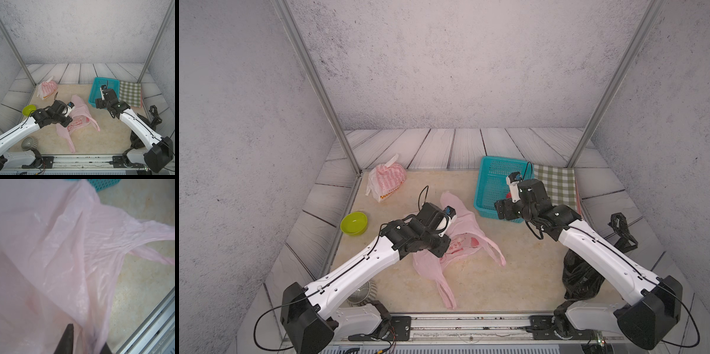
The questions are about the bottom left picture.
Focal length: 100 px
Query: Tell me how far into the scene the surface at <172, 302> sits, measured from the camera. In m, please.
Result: approx. 0.321 m
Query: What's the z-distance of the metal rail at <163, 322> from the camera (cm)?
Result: approx. 30.5 cm
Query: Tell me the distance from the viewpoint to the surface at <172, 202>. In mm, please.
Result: approx. 375 mm
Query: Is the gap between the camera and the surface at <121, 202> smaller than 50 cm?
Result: yes
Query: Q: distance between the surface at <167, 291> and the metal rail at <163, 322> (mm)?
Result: approx. 88 mm
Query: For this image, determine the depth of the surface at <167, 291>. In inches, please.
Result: approx. 12.7 in
